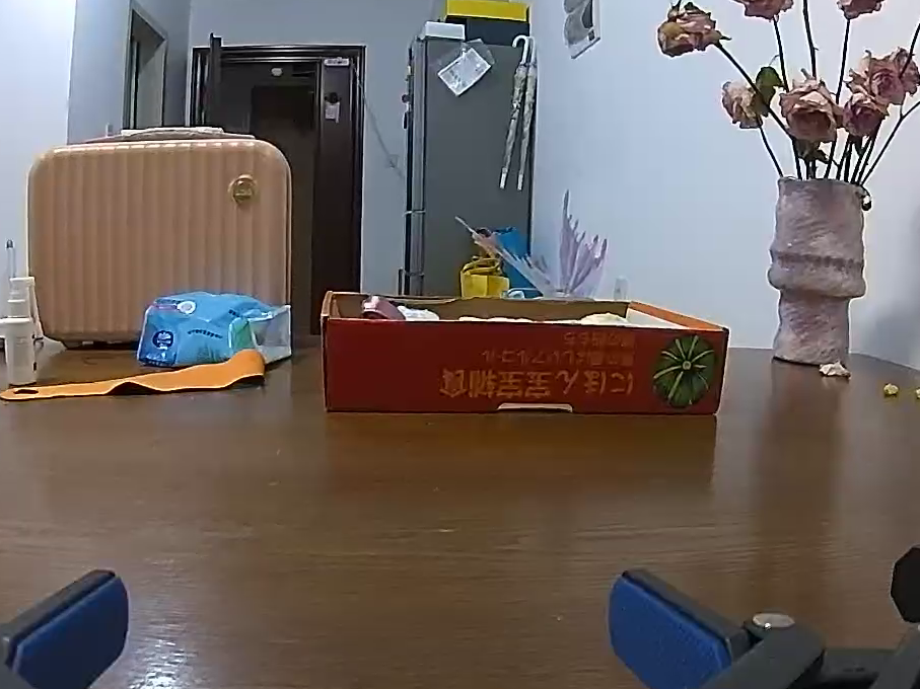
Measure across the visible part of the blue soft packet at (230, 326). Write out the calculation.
Actual span ~ 15.2 cm
Opposite edges: (140, 333), (290, 322)
Apparent span = sqrt((290 - 140)**2 + (333 - 322)**2) = 150 px
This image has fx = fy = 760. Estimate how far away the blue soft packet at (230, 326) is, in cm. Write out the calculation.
Depth = focal length * actual span / apparent span = 760 * 15.2 / 150 = 77.0 cm
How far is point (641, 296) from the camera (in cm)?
206.1
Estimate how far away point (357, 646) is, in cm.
24.9
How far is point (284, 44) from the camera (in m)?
4.71
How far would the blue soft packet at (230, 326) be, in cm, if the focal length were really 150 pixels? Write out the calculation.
Depth = focal length * actual span / apparent span = 150 * 15.2 / 150 = 15.2 cm
